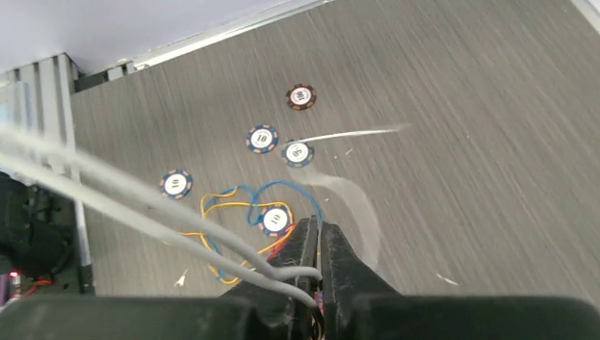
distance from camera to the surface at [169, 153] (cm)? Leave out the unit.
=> 55.1
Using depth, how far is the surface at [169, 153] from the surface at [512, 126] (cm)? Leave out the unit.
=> 43.3
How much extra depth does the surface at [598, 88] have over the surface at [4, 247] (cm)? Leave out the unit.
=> 9.5
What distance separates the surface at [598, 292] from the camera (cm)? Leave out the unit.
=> 39.8
